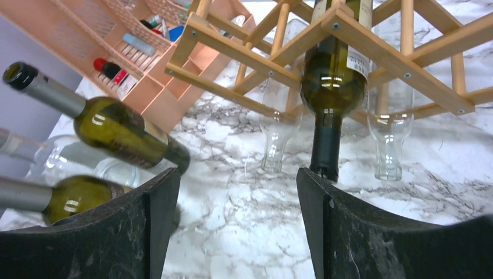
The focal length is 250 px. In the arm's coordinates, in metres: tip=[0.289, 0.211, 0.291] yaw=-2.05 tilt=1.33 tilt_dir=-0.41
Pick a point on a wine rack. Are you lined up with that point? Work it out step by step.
Wine rack: at (372, 54)
Going straight down, the gripper lands at: (295, 227)
Error right in the image: about 0.113 m
Error up in the image: about 0.139 m
Image right, in the arm's axes = (cos(yaw), sin(yaw)) = (cos(-2.05), sin(-2.05)) = (-0.461, -0.887)
Image up, in the arm's axes = (-sin(yaw), cos(yaw)) = (0.887, -0.461)
Move = error right * image right + error up * image up = 0.113 * (-0.461, -0.887) + 0.139 * (0.887, -0.461) = (0.071, -0.164) m
Goal = tip + move = (0.289, 0.211) + (0.071, -0.164) = (0.360, 0.047) m
Distance to move = sqrt(0.071^2 + (-0.164)^2) = 0.179 m
Lined up (within 0.02 m)? 0.179 >= 0.02, so no
